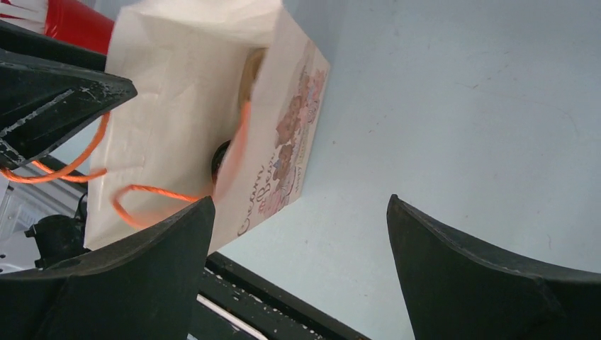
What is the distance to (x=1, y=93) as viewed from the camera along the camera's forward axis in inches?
6.43

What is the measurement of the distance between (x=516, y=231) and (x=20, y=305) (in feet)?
1.611

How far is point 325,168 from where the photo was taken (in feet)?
1.578

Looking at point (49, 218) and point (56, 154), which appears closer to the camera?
point (49, 218)

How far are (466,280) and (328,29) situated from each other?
0.482 m

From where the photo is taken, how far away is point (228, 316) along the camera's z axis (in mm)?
514

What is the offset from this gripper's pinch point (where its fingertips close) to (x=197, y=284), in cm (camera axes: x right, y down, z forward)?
(-4.2, 3.0, -2.4)

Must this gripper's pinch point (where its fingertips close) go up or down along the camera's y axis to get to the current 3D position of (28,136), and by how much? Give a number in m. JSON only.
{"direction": "up", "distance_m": 0.037}

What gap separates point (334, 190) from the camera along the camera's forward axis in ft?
1.561

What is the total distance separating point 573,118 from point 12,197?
3.406 ft

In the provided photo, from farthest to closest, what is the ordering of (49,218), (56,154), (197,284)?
(56,154)
(49,218)
(197,284)

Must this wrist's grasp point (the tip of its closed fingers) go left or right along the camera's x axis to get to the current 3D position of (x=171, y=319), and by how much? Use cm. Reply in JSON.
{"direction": "left", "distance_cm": 4.2}

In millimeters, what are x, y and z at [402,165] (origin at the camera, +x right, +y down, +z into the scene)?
(146, -7, 449)

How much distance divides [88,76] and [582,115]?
21.06 inches

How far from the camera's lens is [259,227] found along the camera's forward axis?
508 millimetres

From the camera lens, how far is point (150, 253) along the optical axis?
0.086 m

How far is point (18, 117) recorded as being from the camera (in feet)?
0.572

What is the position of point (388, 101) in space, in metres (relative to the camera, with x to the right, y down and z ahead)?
(0.127, -0.103, 0.458)

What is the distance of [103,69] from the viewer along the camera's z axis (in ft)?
0.739

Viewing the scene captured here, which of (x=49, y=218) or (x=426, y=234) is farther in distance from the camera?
(x=49, y=218)

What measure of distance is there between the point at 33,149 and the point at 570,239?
1.833 ft

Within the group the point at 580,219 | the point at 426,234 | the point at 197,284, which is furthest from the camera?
the point at 580,219

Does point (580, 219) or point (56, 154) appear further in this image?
point (56, 154)

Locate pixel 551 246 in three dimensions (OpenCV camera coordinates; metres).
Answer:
(0.324, 0.100, 0.395)

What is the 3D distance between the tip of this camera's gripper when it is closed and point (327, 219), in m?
0.336

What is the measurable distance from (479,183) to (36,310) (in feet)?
1.539

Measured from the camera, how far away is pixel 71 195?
0.621 m
